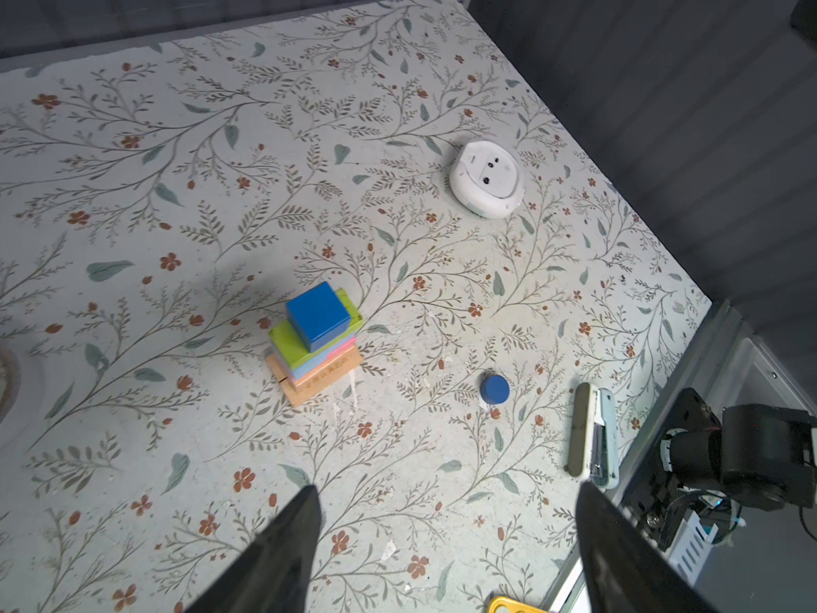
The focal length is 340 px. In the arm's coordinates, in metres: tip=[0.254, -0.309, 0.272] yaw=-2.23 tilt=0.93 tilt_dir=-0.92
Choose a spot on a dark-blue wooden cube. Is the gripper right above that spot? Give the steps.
Dark-blue wooden cube: at (317, 315)
Where the gripper would land: (354, 482)
Offset right in the picture ≈ -0.046 m
Offset up in the picture ≈ 0.095 m
Picture right, in the arm's axes = (cos(yaw), sin(yaw)) = (cos(-2.23), sin(-2.23)) = (-0.612, -0.790)
Picture up, in the arm's axes = (-sin(yaw), cos(yaw)) = (0.790, -0.612)
Move = offset right × picture right + offset up × picture up = -0.046 × (-0.612, -0.790) + 0.095 × (0.790, -0.612) = (0.103, -0.022) m
Goal = tip + move = (0.254, -0.309) + (0.103, -0.022) = (0.357, -0.331) m
Distance to move = √(0.103² + (-0.022)²) = 0.105 m
Lined up (within 0.02 m)? 0.105 ≥ 0.02, so no
